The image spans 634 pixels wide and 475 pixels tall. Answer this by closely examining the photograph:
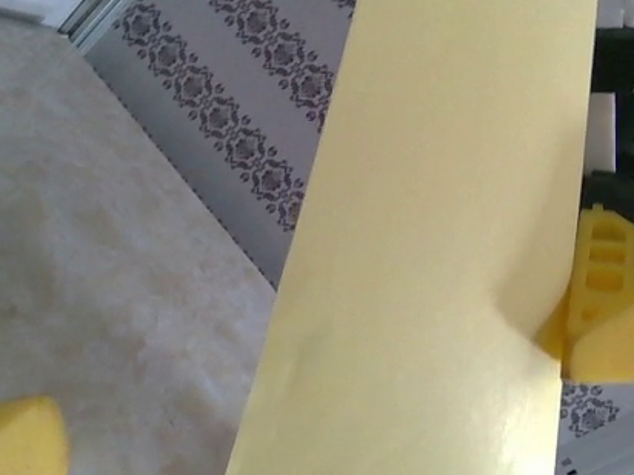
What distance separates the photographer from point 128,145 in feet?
2.539

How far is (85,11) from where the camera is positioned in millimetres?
876

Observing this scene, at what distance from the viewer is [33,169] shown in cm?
59.2

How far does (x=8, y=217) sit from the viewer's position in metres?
0.525

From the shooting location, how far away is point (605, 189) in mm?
211

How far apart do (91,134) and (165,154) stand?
17.3 centimetres

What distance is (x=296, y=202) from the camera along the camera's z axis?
2.840ft

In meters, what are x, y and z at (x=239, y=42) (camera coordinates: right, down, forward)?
(-0.109, -0.277, 0.851)

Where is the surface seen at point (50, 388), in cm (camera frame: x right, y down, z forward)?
(-19.0, 10.7, 44.5)

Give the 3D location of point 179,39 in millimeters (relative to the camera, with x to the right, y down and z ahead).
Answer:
(-199, -288, 874)

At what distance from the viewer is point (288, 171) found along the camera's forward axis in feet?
2.827

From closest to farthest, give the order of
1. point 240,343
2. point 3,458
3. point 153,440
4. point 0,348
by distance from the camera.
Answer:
point 3,458 → point 0,348 → point 153,440 → point 240,343

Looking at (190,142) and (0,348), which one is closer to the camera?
(0,348)

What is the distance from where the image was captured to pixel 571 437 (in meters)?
0.761

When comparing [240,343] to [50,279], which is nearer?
[50,279]

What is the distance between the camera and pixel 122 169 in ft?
2.359

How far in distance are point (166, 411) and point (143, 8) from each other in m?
0.616

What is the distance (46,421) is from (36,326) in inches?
16.36

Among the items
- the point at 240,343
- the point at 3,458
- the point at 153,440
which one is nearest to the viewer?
the point at 3,458

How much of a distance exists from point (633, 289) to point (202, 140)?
77.6cm

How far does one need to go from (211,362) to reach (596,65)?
48.9 cm

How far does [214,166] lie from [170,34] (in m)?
0.203

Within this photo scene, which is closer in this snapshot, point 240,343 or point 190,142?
point 240,343
